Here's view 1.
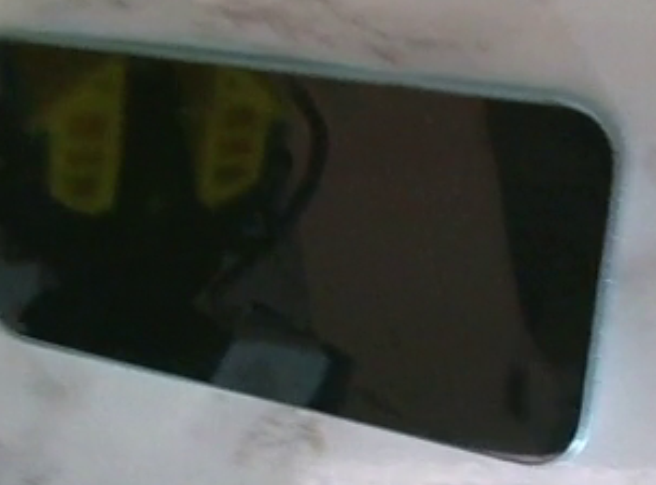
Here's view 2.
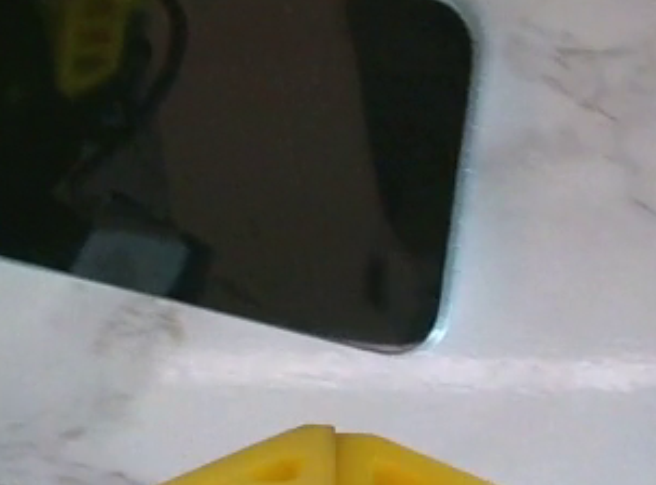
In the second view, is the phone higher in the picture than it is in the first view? yes
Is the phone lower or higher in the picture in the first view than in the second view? lower
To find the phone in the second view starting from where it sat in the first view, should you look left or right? left
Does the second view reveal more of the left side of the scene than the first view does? no
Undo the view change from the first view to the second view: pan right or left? left
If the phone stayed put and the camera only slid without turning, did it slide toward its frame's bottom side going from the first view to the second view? yes
